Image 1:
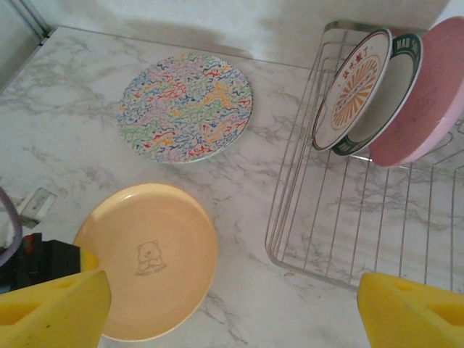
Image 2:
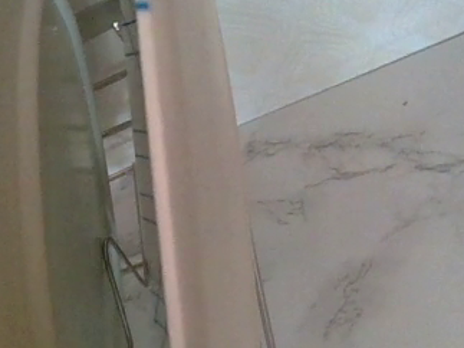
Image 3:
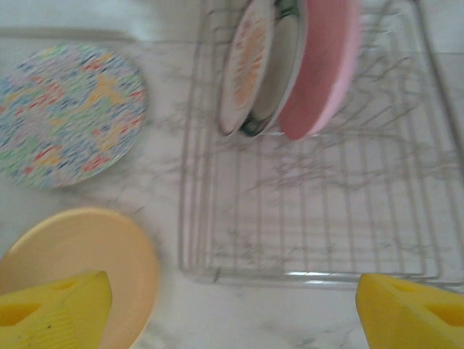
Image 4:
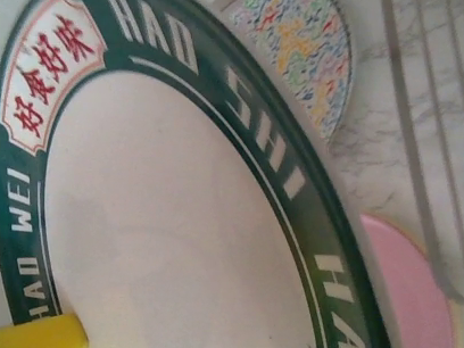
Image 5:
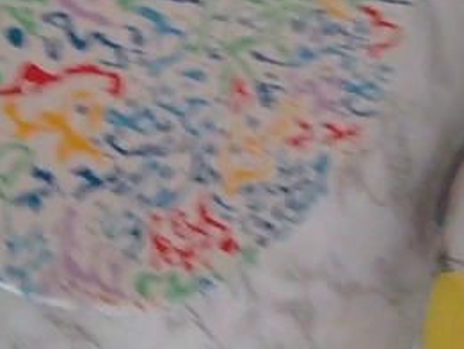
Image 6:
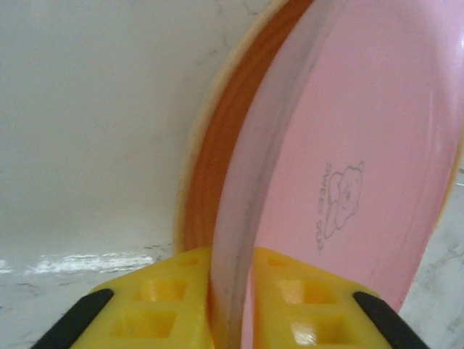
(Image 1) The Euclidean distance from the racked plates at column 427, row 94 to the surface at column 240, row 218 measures 29 centimeters.
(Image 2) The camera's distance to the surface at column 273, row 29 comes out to 28 centimeters.
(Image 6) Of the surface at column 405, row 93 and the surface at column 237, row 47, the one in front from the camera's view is the surface at column 237, row 47.
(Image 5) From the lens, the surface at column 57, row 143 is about 19 centimeters away.
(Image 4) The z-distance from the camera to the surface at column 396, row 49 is 42 centimeters.
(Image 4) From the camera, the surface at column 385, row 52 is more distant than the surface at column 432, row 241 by 6 centimeters.
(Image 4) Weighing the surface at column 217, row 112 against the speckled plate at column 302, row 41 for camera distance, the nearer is the surface at column 217, row 112.
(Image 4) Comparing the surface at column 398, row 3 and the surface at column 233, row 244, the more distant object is the surface at column 398, row 3.
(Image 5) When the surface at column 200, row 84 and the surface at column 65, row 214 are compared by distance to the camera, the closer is the surface at column 65, row 214.
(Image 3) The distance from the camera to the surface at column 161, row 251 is 39 centimeters.
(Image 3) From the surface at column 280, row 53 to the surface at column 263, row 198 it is 19 centimeters.
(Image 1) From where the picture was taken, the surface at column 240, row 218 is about 45 centimeters away.
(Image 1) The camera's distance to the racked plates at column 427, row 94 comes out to 32 centimeters.
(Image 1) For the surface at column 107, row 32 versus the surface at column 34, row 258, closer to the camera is the surface at column 34, row 258.
